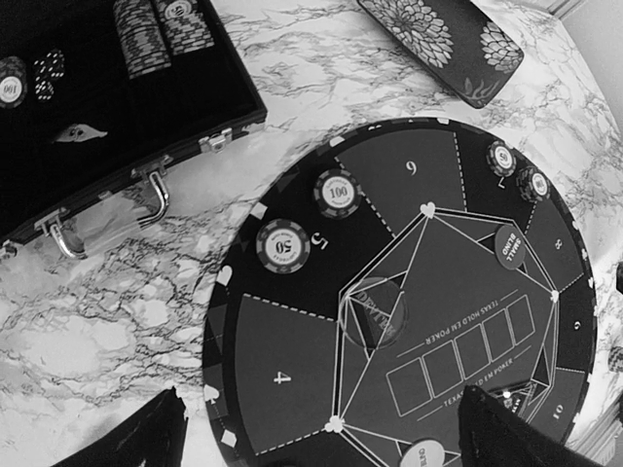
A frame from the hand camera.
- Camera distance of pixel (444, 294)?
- 11.2 inches
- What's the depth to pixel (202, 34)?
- 9.6 inches
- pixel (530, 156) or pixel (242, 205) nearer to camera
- Pixel (242, 205)
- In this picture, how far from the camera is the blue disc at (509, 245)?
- 12.1 inches
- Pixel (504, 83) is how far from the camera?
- 13.0 inches
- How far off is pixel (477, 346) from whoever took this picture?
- 11.2 inches
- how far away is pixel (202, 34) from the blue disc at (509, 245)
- 14.4 inches
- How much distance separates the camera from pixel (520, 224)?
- 12.6 inches
